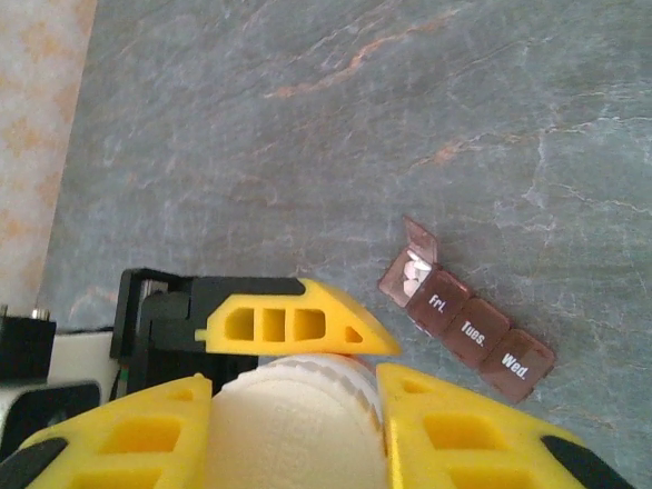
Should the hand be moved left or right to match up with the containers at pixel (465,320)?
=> right
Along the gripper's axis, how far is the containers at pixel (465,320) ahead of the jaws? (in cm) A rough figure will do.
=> 15
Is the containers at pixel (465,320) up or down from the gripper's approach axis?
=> down
